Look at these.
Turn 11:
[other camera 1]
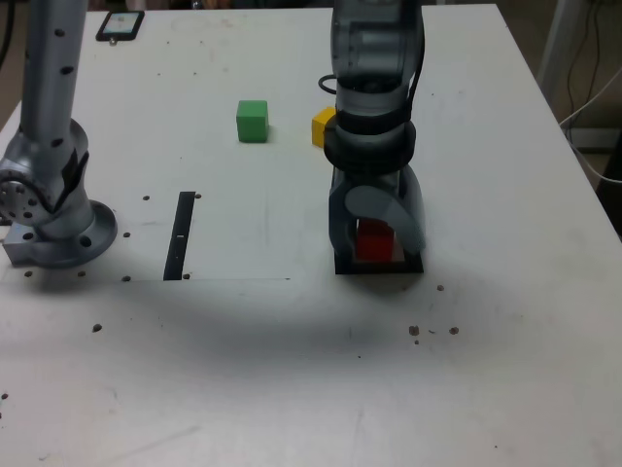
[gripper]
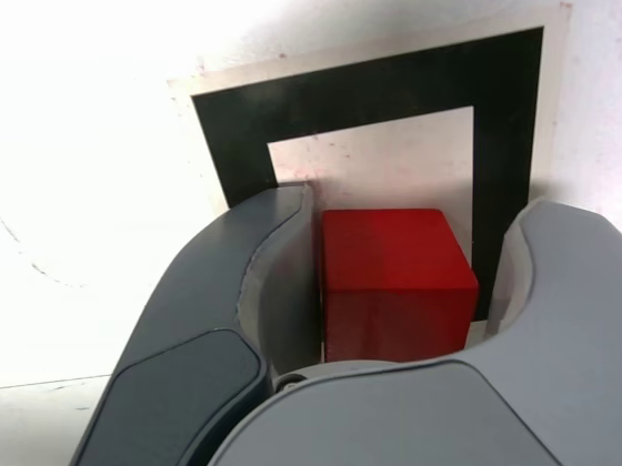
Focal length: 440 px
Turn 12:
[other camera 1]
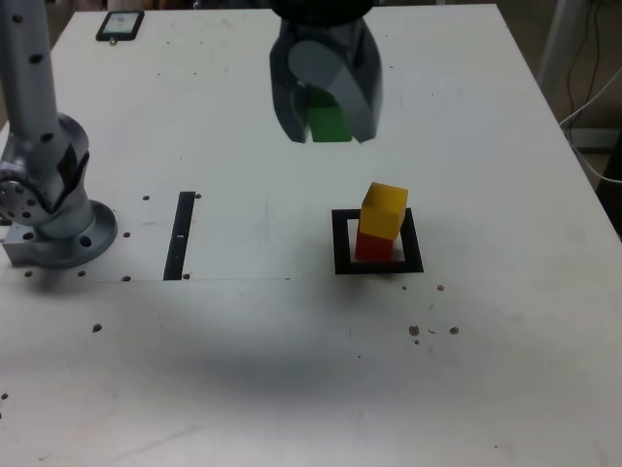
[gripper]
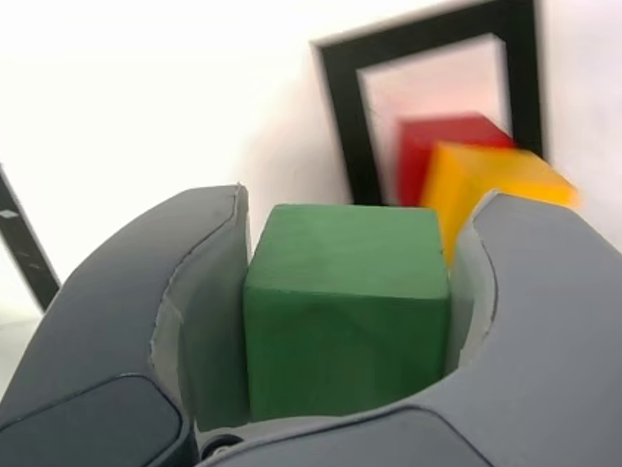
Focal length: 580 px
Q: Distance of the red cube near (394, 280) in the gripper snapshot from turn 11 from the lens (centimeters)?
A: The range from the camera to the red cube near (394, 280) in the gripper snapshot from turn 11 is 11.4 centimetres.
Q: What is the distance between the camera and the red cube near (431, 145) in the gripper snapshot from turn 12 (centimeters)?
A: The z-distance from the camera to the red cube near (431, 145) in the gripper snapshot from turn 12 is 25.3 centimetres.
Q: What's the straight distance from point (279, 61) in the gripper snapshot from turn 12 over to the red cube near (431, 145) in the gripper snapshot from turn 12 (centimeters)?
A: The direct distance between point (279, 61) in the gripper snapshot from turn 12 and the red cube near (431, 145) in the gripper snapshot from turn 12 works out to 7.9 centimetres.
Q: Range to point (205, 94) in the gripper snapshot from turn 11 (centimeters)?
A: Along the camera's viewing axis, point (205, 94) in the gripper snapshot from turn 11 is 12.4 centimetres out.
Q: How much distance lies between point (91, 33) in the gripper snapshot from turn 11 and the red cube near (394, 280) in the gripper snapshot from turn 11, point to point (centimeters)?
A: Point (91, 33) in the gripper snapshot from turn 11 and the red cube near (394, 280) in the gripper snapshot from turn 11 sit about 10.4 centimetres from each other.
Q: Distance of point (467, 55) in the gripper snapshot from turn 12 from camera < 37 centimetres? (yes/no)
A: yes
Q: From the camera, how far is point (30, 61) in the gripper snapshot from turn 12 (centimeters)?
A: Seen from the camera, point (30, 61) in the gripper snapshot from turn 12 lies at a depth of 25.9 centimetres.
